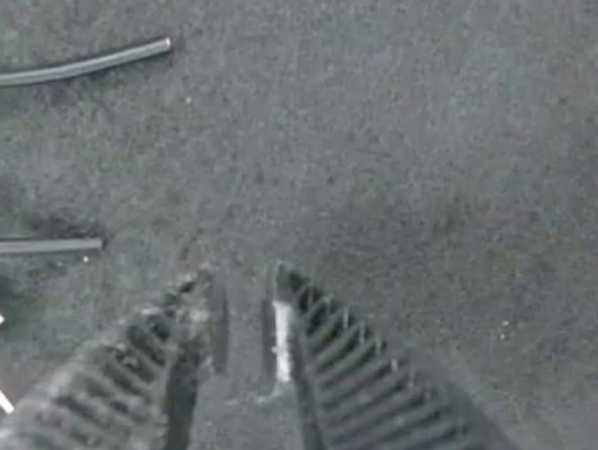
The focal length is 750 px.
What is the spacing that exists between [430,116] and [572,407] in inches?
3.00

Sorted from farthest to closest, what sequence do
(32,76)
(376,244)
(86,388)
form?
1. (376,244)
2. (32,76)
3. (86,388)

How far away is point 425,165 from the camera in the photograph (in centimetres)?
16.1

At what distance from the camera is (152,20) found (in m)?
0.147

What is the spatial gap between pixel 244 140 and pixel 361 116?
25 millimetres

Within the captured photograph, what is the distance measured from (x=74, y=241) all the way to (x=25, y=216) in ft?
0.036

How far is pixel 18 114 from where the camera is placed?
0.480ft

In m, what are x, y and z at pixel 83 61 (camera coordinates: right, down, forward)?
(-0.042, -0.032, 0.144)

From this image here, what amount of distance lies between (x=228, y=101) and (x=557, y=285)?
85 mm

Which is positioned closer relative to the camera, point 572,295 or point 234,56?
point 234,56

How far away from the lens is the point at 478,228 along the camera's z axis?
165 millimetres

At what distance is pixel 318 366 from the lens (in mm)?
105

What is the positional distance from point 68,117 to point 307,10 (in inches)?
2.08

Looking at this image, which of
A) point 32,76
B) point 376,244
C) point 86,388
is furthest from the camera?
point 376,244

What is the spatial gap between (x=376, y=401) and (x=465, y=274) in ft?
0.248

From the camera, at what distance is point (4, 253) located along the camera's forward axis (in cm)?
14.9

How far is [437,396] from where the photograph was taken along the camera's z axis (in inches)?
3.84

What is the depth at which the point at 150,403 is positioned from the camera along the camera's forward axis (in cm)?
9.5

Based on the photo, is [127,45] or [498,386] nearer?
[127,45]

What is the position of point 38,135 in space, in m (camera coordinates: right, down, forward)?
(-0.052, -0.018, 0.148)

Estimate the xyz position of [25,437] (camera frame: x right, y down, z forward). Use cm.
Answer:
(-3.2, 2.5, 8.9)

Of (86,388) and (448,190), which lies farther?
(448,190)

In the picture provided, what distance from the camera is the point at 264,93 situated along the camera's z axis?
6.02 inches
